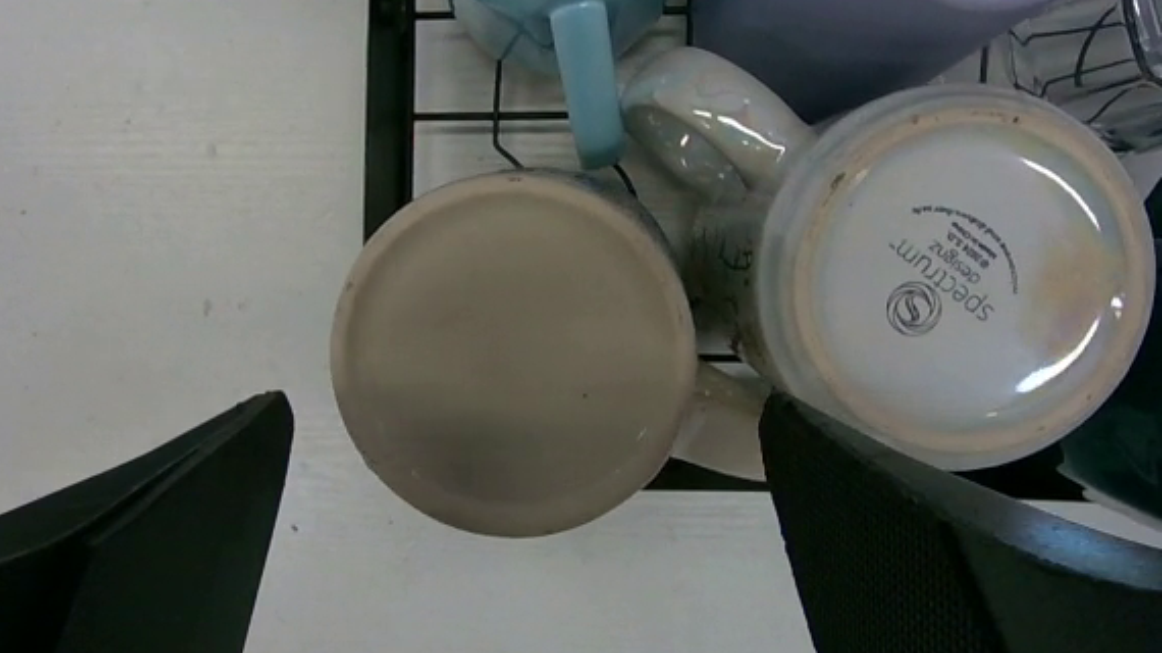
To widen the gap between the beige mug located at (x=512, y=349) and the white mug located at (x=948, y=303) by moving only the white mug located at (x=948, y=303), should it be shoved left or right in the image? right
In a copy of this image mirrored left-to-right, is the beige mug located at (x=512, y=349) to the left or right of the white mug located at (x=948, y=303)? right
